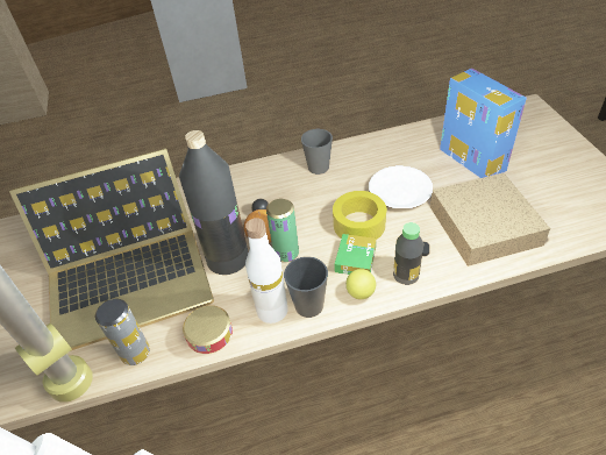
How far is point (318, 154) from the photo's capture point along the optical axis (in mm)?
1198

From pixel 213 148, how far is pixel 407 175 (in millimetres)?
1627

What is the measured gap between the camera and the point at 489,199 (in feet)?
3.54

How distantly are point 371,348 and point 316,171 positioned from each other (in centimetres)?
81.6

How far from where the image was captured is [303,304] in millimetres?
938

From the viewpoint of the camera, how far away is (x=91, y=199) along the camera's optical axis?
1055 mm

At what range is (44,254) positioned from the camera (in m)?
1.07

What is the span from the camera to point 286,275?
36.88 inches

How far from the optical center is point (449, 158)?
4.125ft

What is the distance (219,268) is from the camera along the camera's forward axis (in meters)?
1.05

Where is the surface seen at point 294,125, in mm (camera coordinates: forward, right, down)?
(2743, -41, -532)

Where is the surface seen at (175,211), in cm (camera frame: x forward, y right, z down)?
(111.3, -26.8, -3.5)

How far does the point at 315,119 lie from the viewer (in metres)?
2.77

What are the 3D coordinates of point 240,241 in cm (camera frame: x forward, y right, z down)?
(102.4, -12.1, 2.7)
